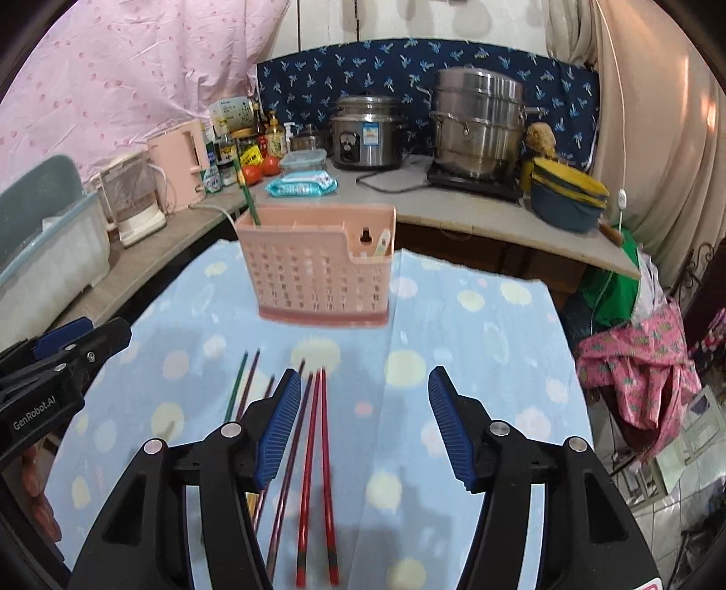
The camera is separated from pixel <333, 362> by 33.4 centimetres.
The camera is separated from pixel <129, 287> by 38.4 centimetres.
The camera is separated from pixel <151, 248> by 48.8 centimetres.
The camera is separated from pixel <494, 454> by 6.6 centimetres.
